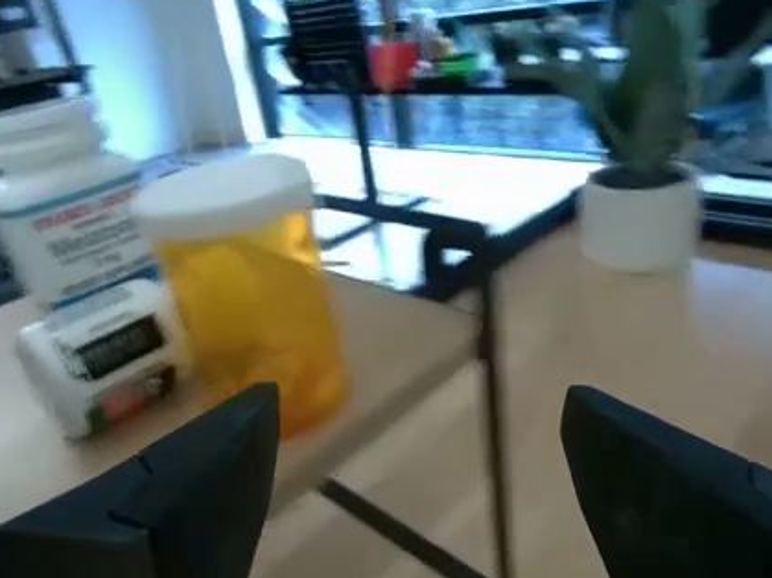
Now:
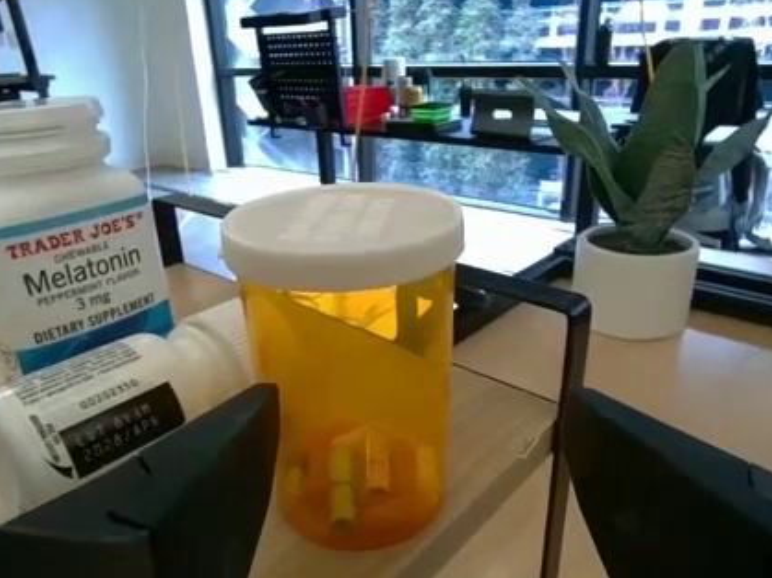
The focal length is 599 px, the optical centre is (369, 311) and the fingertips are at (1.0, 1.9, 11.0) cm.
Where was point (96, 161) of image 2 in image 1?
[96, 147]
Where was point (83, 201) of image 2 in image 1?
[89, 180]
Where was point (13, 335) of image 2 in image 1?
[47, 291]
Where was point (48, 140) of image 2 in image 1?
[55, 135]
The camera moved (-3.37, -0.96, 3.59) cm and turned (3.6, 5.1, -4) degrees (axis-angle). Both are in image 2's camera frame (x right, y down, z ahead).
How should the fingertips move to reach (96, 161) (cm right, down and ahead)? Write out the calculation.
Match in image 1: (96, 147)
Lens distortion: small
With the camera's turn undone = (96, 147) rotated by (-3.6, -5.1, 4) degrees = (45, 159)
Shift in x = 45 - 96 = -51 px
Pixels from centre = 45 - 369 = -324 px
Depth = (focal length × move right - pixels from centre × move ahead) / shift = (599 × (-3.37) - (-324) × 3.59) / (-51) = (-2018.63 - (-1163.16)) / (-51) = -855.47 / (-51) = 16.8 cm
Right of the camera = (x - centre x) × depth / focal length = (96 - 369) × 16.8 / 599 = -7.7 cm
Down from the camera = (y - centre y) × depth / focal length = (161 - 311) × 16.8 / 599 = -4.2 cm
Offset = (right, down, depth) - fingertips = (-7.7, -4.2, 16.8) - (1.0, 1.9, 11.0) = (-8.7, -6.1, 5.8) cm
Between the fingers? no
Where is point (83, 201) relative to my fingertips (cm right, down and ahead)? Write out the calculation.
Match in image 1: (89, 180)
Lens distortion: small
With the camera's turn undone = (89, 180) rotated by (-3.6, -5.1, 4) degrees = (34, 192)
Shift in x = 34 - 83 = -49 px
Pixels from centre = 34 - 369 = -335 px
Depth = (focal length × move right - pixels from centre × move ahead) / shift = (599 × (-3.37) - (-335) × 3.59) / (-49) = (-2018.63 - (-1202.65)) / (-49) = -815.98 / (-49) = 16.7 cm
Right of the camera = (x - centre x) × depth / focal length = (83 - 369) × 16.7 / 599 = -8.0 cm
Down from the camera = (y - centre y) × depth / focal length = (201 - 311) × 16.7 / 599 = -3.1 cm
Offset = (right, down, depth) - fingertips = (-8.0, -3.1, 16.7) - (1.0, 1.9, 11.0) = (-9.0, -5.0, 5.7) cm
Between the fingers? no
